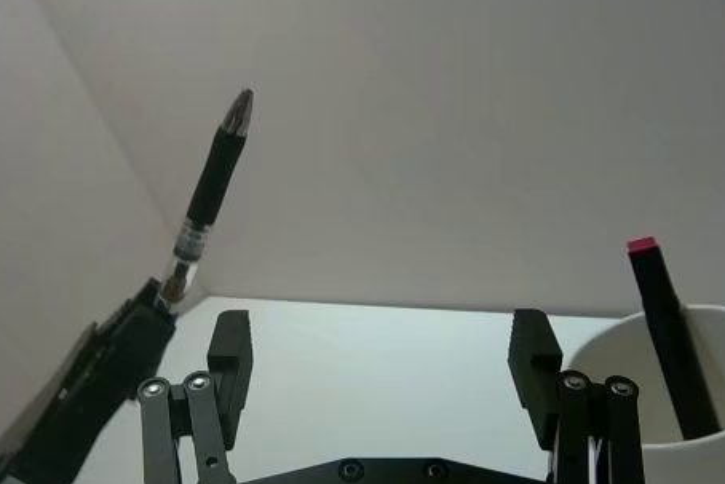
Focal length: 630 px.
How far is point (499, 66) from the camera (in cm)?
45.1
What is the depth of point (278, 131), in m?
0.670
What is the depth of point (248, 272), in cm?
89.8
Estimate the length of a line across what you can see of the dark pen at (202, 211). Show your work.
Real span ≈ 9.2 cm
Edges: (166, 307), (248, 90)
Apparent span = √((248 - 166)² + (307 - 90)²) = 232 px
